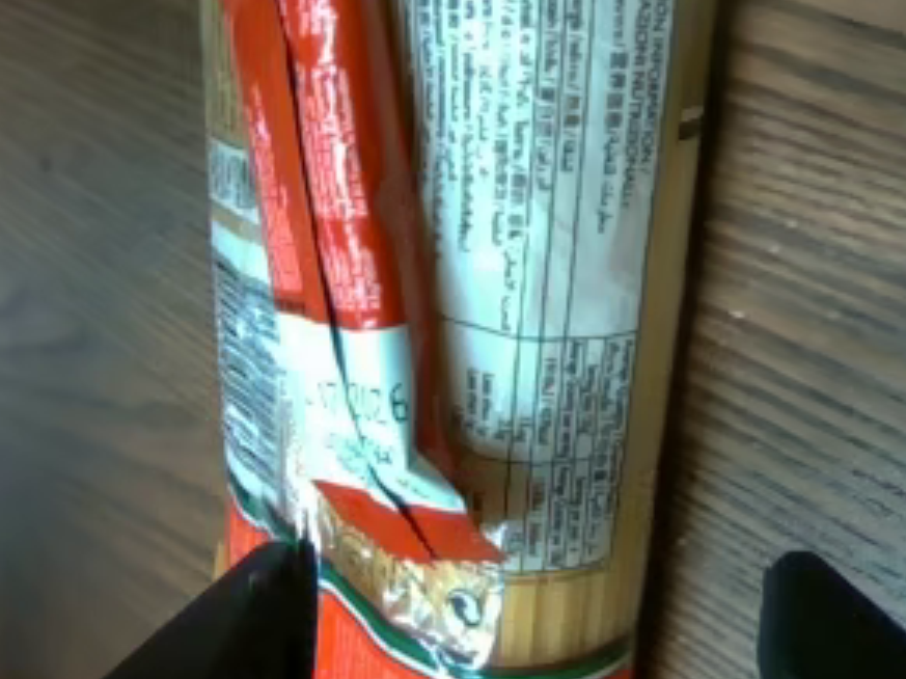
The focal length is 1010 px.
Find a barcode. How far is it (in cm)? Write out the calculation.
Pixel: (247, 309)
Opposite edges: (243, 280), (257, 494)
Size in pixels = sqrt((257 - 243)^2 + (494 - 280)^2) = 214 px
True size: about 3.6 cm
Distance = focal length * true size / size in pixels = 1010 * 3.6 / 214 = 17.0 cm
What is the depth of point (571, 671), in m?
0.137
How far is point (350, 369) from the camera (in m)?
0.117
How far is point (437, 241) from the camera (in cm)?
12.0
